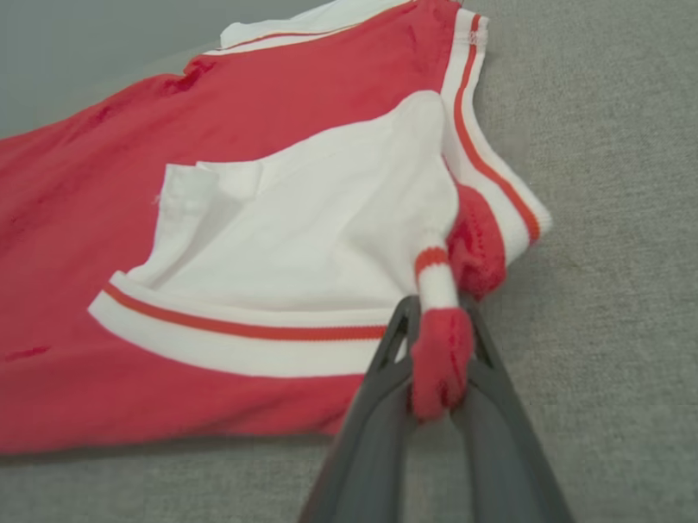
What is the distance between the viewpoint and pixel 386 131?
171mm

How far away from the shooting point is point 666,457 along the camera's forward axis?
0.087 metres

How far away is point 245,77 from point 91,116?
0.382 ft

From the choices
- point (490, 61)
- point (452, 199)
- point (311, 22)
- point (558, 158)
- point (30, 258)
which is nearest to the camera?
point (452, 199)

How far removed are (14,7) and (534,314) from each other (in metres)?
0.937

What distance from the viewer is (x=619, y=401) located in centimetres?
9.7

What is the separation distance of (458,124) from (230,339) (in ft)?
0.364

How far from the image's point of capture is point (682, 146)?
0.421 ft

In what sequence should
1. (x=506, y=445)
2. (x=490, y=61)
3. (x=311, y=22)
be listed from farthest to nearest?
(x=311, y=22) → (x=490, y=61) → (x=506, y=445)

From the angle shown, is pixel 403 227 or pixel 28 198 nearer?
pixel 403 227

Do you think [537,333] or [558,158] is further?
[558,158]

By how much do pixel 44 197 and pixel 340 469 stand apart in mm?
273

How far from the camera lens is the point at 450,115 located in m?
0.164

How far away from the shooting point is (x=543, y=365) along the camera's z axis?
0.108 m

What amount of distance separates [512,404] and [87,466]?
150 millimetres

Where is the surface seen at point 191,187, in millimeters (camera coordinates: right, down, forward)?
(-63, -30, 187)

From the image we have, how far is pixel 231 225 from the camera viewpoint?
0.176m

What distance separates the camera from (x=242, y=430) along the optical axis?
0.429 ft

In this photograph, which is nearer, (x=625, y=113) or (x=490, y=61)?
(x=625, y=113)

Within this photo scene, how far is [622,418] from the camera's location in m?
0.095

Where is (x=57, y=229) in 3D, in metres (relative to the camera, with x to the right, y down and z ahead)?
(-0.149, -0.016, 0.243)

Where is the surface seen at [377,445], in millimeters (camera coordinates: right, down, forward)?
(4, 29, 66)

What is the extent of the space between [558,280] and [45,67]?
0.963m
